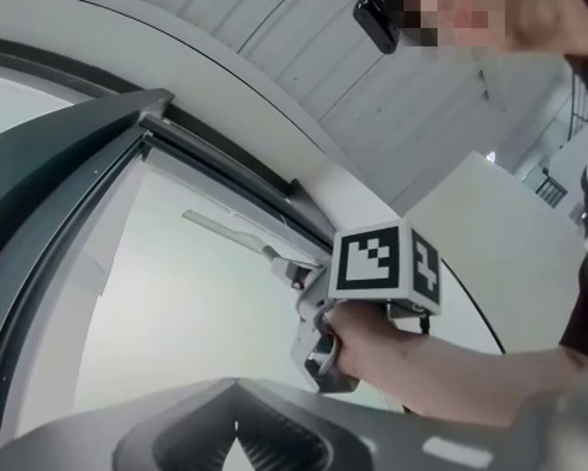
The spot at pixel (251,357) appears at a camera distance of 0.263 m.
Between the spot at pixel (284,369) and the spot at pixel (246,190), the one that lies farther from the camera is the spot at pixel (246,190).
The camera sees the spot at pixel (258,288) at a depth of 0.405 m.
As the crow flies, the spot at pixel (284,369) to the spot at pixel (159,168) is 0.509 m.
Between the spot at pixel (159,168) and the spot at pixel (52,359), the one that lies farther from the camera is the spot at pixel (159,168).
